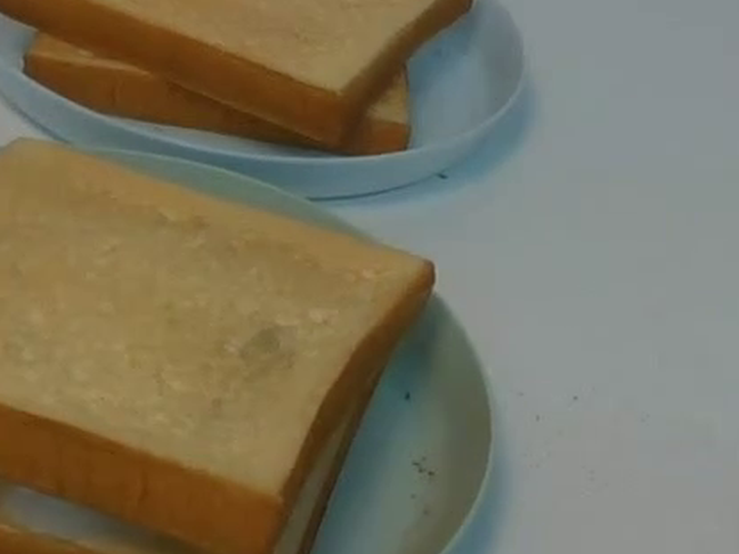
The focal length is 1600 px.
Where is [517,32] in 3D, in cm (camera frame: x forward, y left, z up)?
(56.6, -5.2, 8.6)

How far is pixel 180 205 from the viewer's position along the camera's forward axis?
401mm

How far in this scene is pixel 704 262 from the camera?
513 mm

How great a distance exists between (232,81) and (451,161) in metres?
0.078

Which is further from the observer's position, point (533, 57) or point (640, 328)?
point (533, 57)

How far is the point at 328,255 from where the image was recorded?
0.394 m

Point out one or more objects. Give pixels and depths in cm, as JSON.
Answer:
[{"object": "sandwich", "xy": [75, 355], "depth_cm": 33.8}, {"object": "mint plate", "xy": [415, 508], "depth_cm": 38.8}]

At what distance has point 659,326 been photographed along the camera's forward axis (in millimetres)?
483

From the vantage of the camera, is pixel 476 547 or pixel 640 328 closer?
pixel 476 547

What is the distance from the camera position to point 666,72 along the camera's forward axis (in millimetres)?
612

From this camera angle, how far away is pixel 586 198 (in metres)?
0.529

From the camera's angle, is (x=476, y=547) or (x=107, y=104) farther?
(x=107, y=104)

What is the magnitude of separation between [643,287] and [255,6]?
0.149 metres

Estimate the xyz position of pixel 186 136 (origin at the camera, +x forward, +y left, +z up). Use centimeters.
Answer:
(49.5, 5.5, 4.3)

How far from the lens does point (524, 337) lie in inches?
18.32

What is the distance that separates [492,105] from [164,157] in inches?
5.59

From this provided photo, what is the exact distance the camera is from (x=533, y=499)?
41.3 centimetres

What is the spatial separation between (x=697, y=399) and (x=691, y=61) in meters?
0.207
